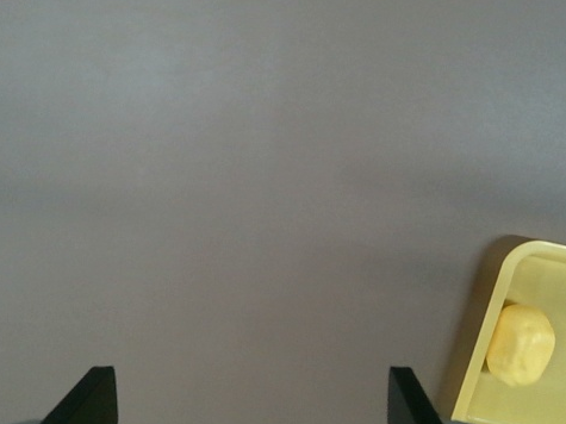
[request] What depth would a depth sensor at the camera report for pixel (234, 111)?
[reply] 0.513 m.
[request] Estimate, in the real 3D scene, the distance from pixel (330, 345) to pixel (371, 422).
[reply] 0.114 m.
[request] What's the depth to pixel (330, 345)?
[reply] 0.554 m.
